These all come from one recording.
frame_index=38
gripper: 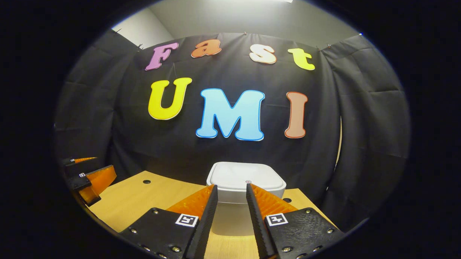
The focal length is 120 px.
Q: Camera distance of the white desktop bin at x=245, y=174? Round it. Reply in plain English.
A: The camera sees the white desktop bin at x=245, y=174 at a depth of 12 inches.
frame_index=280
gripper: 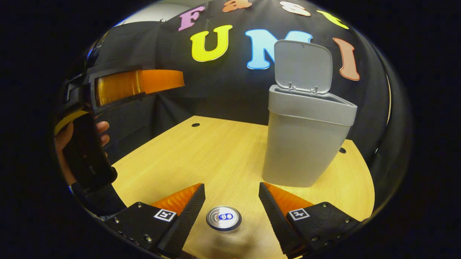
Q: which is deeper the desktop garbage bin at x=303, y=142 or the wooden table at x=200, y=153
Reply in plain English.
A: As for the desktop garbage bin at x=303, y=142 and the wooden table at x=200, y=153, the farther away is the wooden table.
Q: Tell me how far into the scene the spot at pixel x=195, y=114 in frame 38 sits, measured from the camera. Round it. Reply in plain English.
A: In camera coordinates, the spot at pixel x=195, y=114 in frame 38 has a depth of 24 inches.
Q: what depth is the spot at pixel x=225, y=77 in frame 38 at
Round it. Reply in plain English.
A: The distance from the camera to the spot at pixel x=225, y=77 in frame 38 is 24 inches.
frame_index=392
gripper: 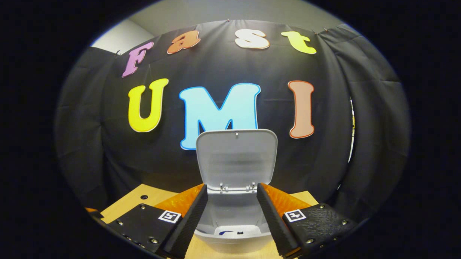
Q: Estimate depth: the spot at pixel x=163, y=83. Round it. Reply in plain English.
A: The distance from the camera to the spot at pixel x=163, y=83 comes out to 19 inches.
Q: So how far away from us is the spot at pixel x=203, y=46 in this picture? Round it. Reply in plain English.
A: The spot at pixel x=203, y=46 sits 18 inches from the camera.
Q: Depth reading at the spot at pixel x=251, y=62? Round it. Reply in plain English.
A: The spot at pixel x=251, y=62 sits 18 inches from the camera.
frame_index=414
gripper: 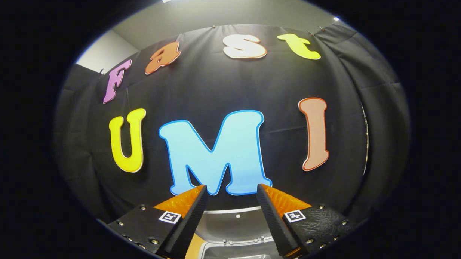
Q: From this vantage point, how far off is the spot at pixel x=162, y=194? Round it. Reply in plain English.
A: The camera sees the spot at pixel x=162, y=194 at a depth of 13 inches.
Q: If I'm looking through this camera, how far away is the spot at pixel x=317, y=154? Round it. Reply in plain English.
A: As far as I can tell, the spot at pixel x=317, y=154 is 13 inches from the camera.
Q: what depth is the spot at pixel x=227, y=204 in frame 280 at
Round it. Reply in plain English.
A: The spot at pixel x=227, y=204 in frame 280 lies at roughly 10 inches from the camera.
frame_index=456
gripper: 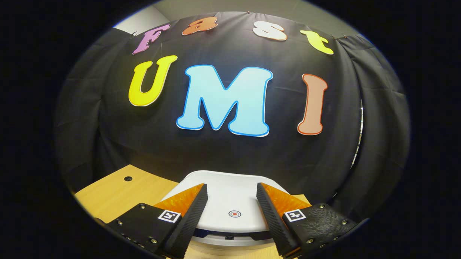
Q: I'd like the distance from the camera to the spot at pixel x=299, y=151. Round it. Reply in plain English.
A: The depth of the spot at pixel x=299, y=151 is 18 inches.
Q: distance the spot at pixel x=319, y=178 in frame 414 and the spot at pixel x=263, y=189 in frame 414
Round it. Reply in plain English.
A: A string stretched from the spot at pixel x=319, y=178 in frame 414 to the spot at pixel x=263, y=189 in frame 414 would measure 17 inches.
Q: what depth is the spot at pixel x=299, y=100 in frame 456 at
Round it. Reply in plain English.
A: The spot at pixel x=299, y=100 in frame 456 is at a depth of 16 inches.
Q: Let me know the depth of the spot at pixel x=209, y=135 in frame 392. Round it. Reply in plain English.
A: The image puts the spot at pixel x=209, y=135 in frame 392 at a depth of 10 inches.
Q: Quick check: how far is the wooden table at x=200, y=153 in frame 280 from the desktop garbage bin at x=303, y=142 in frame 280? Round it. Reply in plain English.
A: The real-world distance between the wooden table at x=200, y=153 in frame 280 and the desktop garbage bin at x=303, y=142 in frame 280 is approximately 14 inches.
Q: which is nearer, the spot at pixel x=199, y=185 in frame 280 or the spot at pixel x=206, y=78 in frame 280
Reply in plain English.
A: Checking the spot at pixel x=199, y=185 in frame 280 against the spot at pixel x=206, y=78 in frame 280, the one with less depth is the spot at pixel x=199, y=185 in frame 280.
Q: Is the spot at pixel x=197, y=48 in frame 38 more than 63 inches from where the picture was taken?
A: no
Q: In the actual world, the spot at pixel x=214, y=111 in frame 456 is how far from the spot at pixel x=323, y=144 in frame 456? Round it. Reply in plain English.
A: From the spot at pixel x=214, y=111 in frame 456 to the spot at pixel x=323, y=144 in frame 456 it is 20 inches.
